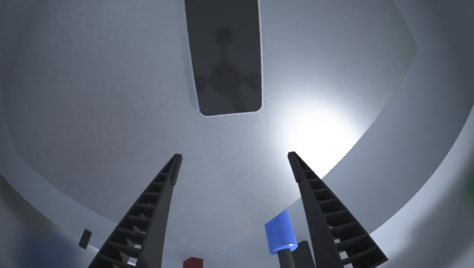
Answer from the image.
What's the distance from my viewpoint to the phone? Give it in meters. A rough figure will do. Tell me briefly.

Estimated at 0.16 meters.

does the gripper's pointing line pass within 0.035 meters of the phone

No.

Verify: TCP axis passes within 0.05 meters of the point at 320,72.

No.

